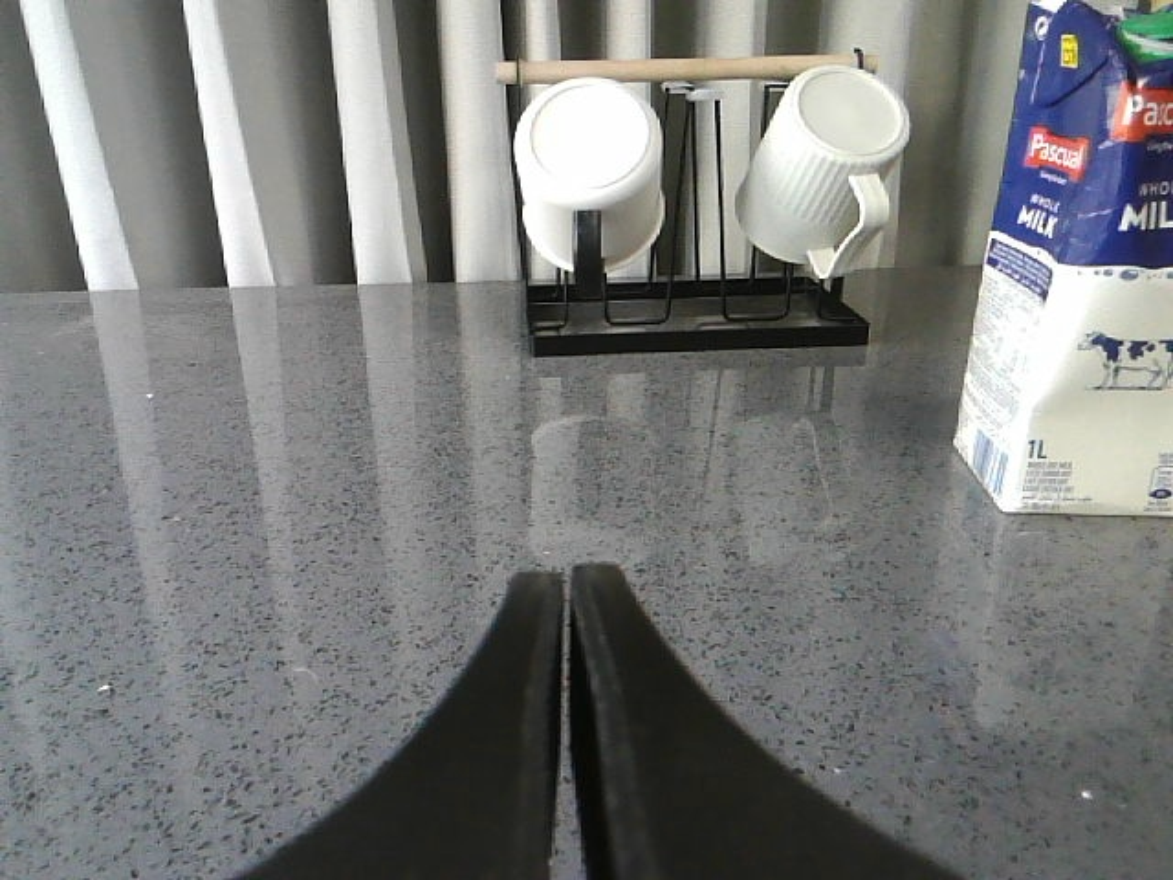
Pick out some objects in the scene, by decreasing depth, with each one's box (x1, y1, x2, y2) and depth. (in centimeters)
- black metal dish rack: [515, 81, 869, 356]; 65.3 cm
- white mug: [735, 66, 909, 279]; 53.1 cm
- white mug: [513, 77, 663, 271]; 51.4 cm
- blue white milk carton: [955, 0, 1173, 517]; 36.0 cm

